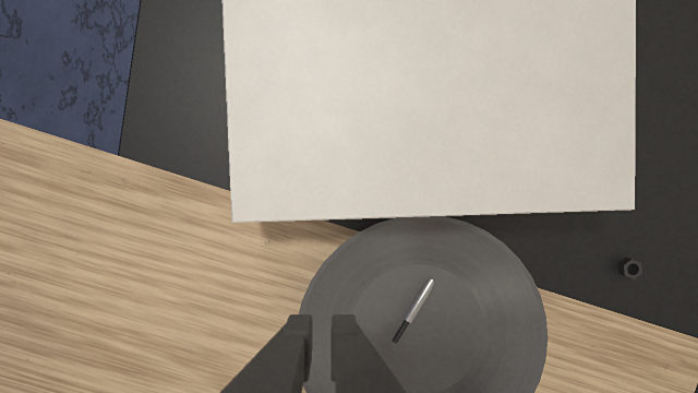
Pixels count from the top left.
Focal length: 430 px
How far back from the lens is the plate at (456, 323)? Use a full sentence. The z-distance from the camera to the plate at (456, 323) is 30.0 cm.
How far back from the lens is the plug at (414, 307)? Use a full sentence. The z-distance from the camera to the plug at (414, 307) is 29.2 cm.
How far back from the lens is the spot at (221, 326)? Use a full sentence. The z-distance from the camera to the spot at (221, 326) is 30.0 cm.
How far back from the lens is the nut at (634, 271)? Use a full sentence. The z-distance from the camera to the nut at (634, 271) is 30.3 cm.
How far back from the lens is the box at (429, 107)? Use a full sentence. The z-distance from the camera to the box at (429, 107) is 23.1 cm.
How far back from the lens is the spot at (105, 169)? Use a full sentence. The z-distance from the camera to the spot at (105, 169) is 29.3 cm.
